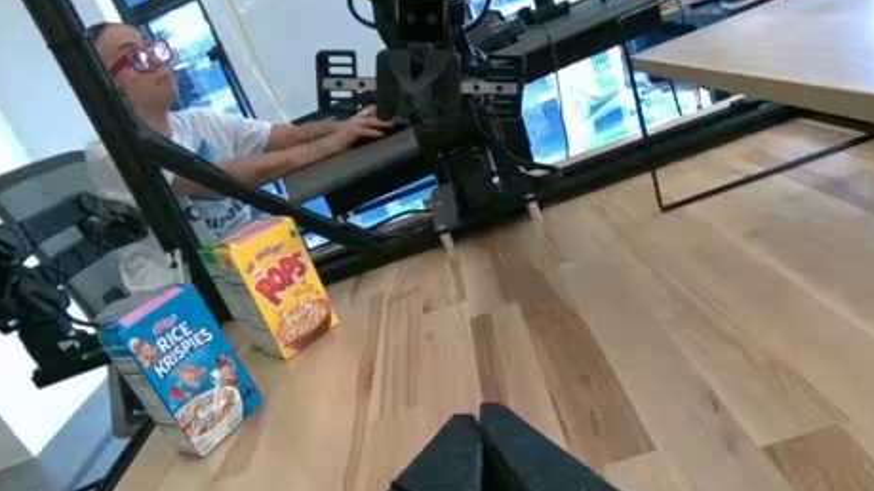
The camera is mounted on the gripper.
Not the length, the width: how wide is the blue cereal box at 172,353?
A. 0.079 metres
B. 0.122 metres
A. 0.079 metres
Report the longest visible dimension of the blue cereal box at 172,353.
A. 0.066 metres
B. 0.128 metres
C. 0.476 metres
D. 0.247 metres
B. 0.128 metres
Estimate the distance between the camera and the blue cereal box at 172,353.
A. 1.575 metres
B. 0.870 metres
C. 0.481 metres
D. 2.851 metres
C. 0.481 metres
